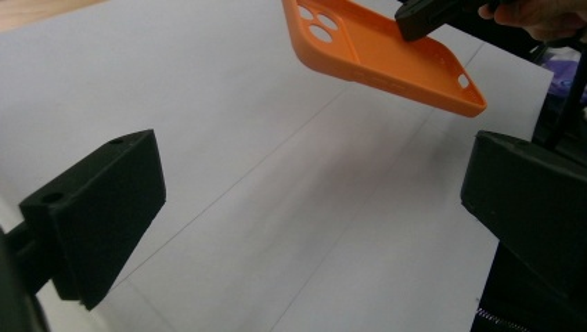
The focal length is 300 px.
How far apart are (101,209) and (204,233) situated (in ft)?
0.538

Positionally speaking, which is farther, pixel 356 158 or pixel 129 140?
pixel 356 158

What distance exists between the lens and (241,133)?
0.282 meters

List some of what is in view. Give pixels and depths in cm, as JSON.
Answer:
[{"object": "orange phone case", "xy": [384, 53], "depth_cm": 21.3}]

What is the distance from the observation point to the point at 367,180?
0.274 meters

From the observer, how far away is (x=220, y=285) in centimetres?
20.1

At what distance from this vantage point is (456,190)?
0.285 m

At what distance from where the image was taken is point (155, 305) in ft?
0.617

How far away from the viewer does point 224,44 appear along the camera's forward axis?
35.7 cm

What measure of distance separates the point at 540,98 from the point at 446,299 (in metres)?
0.344

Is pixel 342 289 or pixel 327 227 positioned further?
pixel 327 227

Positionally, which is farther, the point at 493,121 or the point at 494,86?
the point at 494,86

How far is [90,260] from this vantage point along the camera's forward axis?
60 millimetres

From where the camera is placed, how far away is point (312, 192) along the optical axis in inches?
10.08

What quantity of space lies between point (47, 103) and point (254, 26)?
0.798 feet

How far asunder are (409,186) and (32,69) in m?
0.373

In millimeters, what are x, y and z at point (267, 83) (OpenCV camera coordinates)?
(-28, -90, 329)

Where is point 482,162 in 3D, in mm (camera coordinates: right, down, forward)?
(51, -1, 81)
